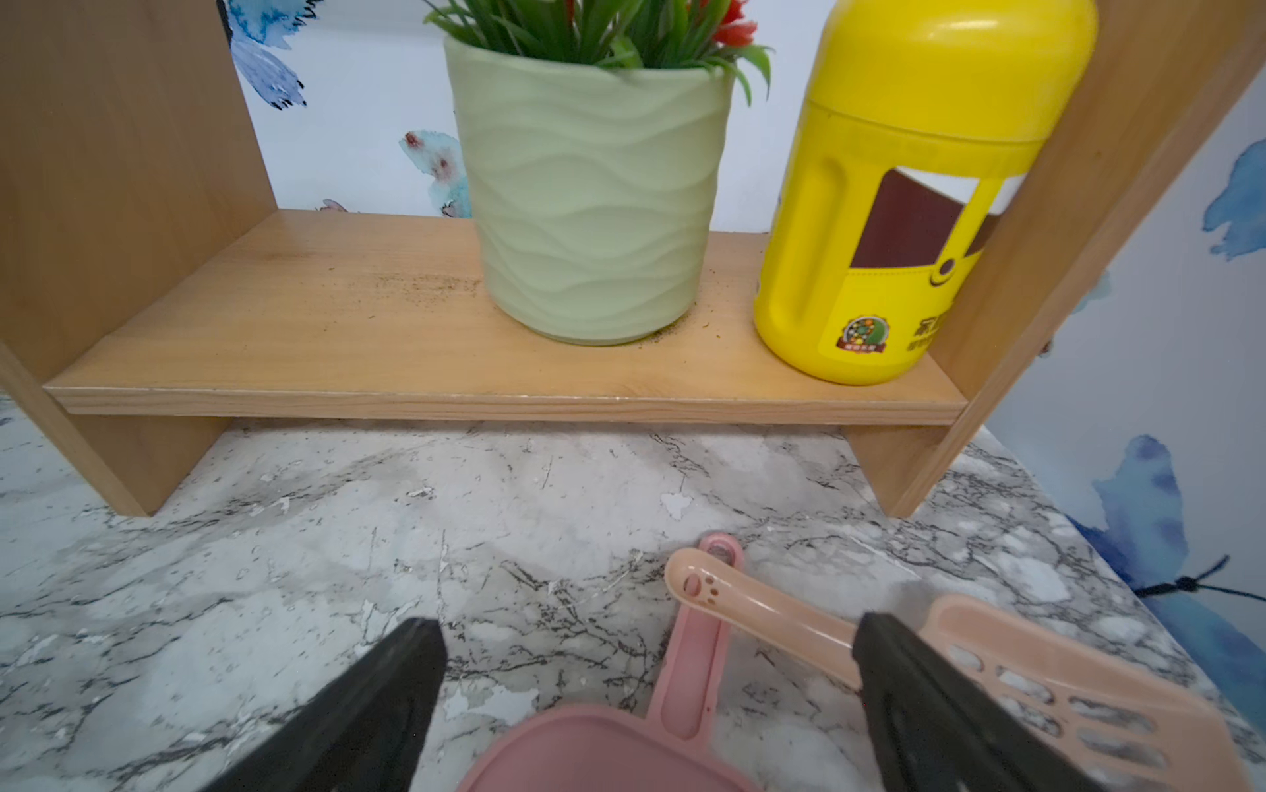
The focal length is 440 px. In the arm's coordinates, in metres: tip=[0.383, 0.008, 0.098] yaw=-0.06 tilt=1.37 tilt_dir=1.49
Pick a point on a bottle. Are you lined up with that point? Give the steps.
Bottle: at (892, 239)
Where the gripper would land if lowered vertically: (617, 766)
Offset right in the picture ≈ 0.076 m
Offset up in the picture ≈ 0.098 m
Picture right, in the arm's axes = (cos(yaw), sin(yaw)) = (cos(-0.06), sin(-0.06)) = (0.998, -0.060)
Picture up, in the arm's axes = (-sin(yaw), cos(yaw)) = (0.060, 0.998)
Move = offset right * picture right + offset up * picture up = 0.076 * (0.998, -0.060) + 0.098 * (0.060, 0.998) = (0.082, 0.093) m
Target = tip + move = (0.383, 0.008) + (0.082, 0.093) = (0.465, 0.101) m
Length of the move = sqrt(0.082^2 + 0.093^2) = 0.124 m
Lined up (within 0.02 m)? 0.124 >= 0.02, so no
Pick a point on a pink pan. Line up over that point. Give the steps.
Pink pan: at (604, 746)
Where the gripper would land if lowered vertically: (617, 766)
Offset right in the picture ≈ -0.005 m
Offset up in the picture ≈ 0.006 m
Picture right, in the arm's axes = (cos(yaw), sin(yaw)) = (cos(-0.06), sin(-0.06)) = (0.998, -0.060)
Picture up, in the arm's axes = (-sin(yaw), cos(yaw)) = (0.060, 0.998)
Move = offset right * picture right + offset up * picture up = -0.005 * (0.998, -0.060) + 0.006 * (0.060, 0.998) = (-0.005, 0.006) m
Target = tip + move = (0.383, 0.008) + (-0.005, 0.006) = (0.378, 0.014) m
Length of the move = sqrt((-0.005)^2 + 0.006^2) = 0.008 m
Lined up before the move (within 0.02 m)? 0.008 < 0.02, so yes
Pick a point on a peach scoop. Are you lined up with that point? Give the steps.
Peach scoop: at (1026, 659)
Where the gripper would land if lowered vertically: (617, 766)
Offset right in the picture ≈ 0.152 m
Offset up in the picture ≈ 0.032 m
Picture right, in the arm's axes = (cos(yaw), sin(yaw)) = (cos(-0.06), sin(-0.06)) = (0.998, -0.060)
Picture up, in the arm's axes = (-sin(yaw), cos(yaw)) = (0.060, 0.998)
Move = offset right * picture right + offset up * picture up = 0.152 * (0.998, -0.060) + 0.032 * (0.060, 0.998) = (0.154, 0.023) m
Target = tip + move = (0.383, 0.008) + (0.154, 0.023) = (0.537, 0.031) m
Length of the move = sqrt(0.154^2 + 0.023^2) = 0.156 m
Lined up (within 0.02 m)? 0.156 >= 0.02, so no
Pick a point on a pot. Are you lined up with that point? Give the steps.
Pot: at (591, 206)
Where the gripper would land if lowered vertically: (617, 766)
Offset right in the picture ≈ -0.022 m
Offset up in the picture ≈ 0.109 m
Picture right, in the arm's axes = (cos(yaw), sin(yaw)) = (cos(-0.06), sin(-0.06)) = (0.998, -0.060)
Picture up, in the arm's axes = (-sin(yaw), cos(yaw)) = (0.060, 0.998)
Move = offset right * picture right + offset up * picture up = -0.022 * (0.998, -0.060) + 0.109 * (0.060, 0.998) = (-0.015, 0.110) m
Target = tip + move = (0.383, 0.008) + (-0.015, 0.110) = (0.368, 0.118) m
Length of the move = sqrt((-0.015)^2 + 0.110^2) = 0.111 m
Lined up (within 0.02 m)? 0.111 >= 0.02, so no
